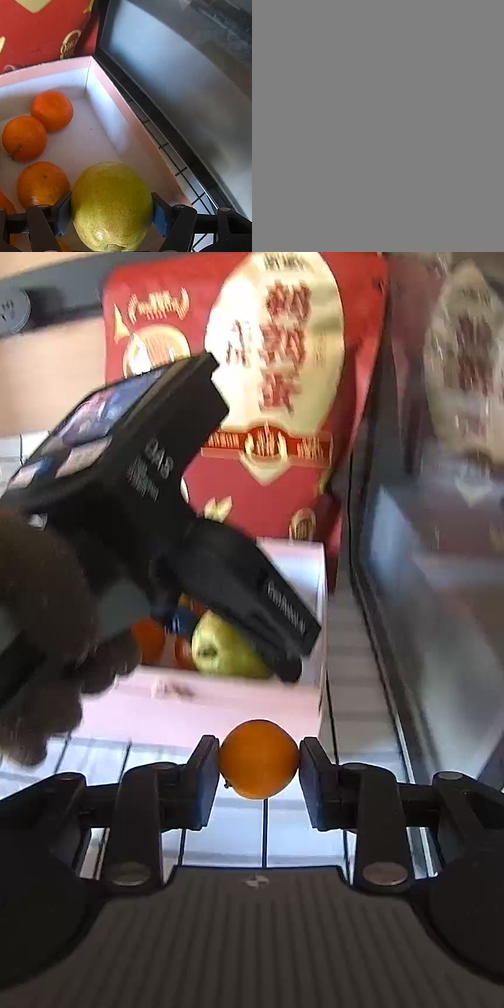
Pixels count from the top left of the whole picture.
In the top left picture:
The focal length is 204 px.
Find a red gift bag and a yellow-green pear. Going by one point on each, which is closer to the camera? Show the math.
Red gift bag: at (1, 22), depth ≈ 13.2 cm
Yellow-green pear: at (111, 206), depth ≈ 11.1 cm
Comparison: 11.1 < 13.2
Closer: yellow-green pear
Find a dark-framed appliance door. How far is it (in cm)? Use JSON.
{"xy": [205, 90], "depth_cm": 16.6}
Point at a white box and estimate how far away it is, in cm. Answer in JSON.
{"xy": [138, 142], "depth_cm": 18.0}
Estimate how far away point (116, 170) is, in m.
0.127
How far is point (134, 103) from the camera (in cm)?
27.2
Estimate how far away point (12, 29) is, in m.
0.143
